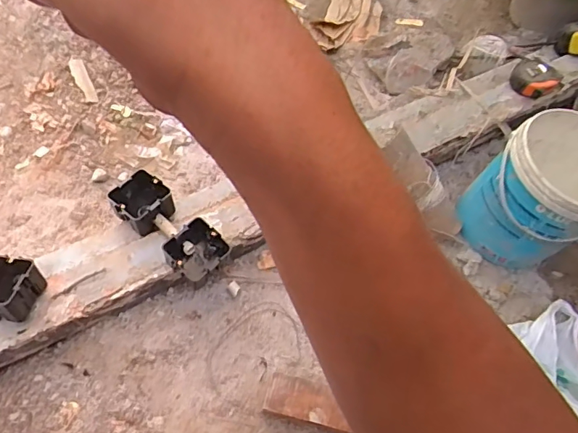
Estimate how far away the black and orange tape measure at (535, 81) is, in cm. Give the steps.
Opposite edges: (508, 78), (563, 78)
Actual size: about 9.6 cm
Size in the image = 563 - 508 = 55 px
Focal length: about 480 px
Distance from the camera = focal length * actual size / size in the image = 480 * 9.6 / 55 = 83.8 cm
